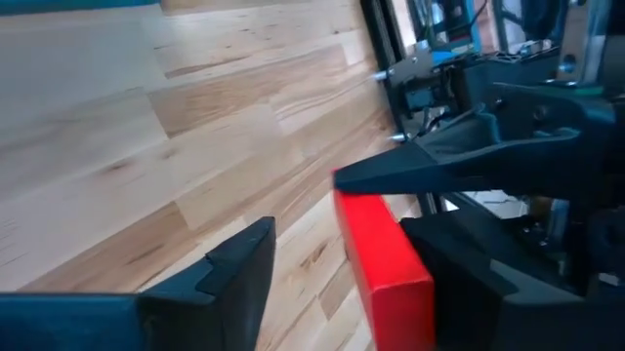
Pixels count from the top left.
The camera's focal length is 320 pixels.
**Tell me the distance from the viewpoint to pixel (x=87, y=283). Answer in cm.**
Roughly 20.5 centimetres.

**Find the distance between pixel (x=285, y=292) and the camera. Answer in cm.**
Roughly 33.2 centimetres.

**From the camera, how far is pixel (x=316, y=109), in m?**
Roughly 0.391 metres.

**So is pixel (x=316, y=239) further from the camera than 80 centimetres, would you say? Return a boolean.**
False

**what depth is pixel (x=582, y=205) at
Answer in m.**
Roughly 0.115 metres.

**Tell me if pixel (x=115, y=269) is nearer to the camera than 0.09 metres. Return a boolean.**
False

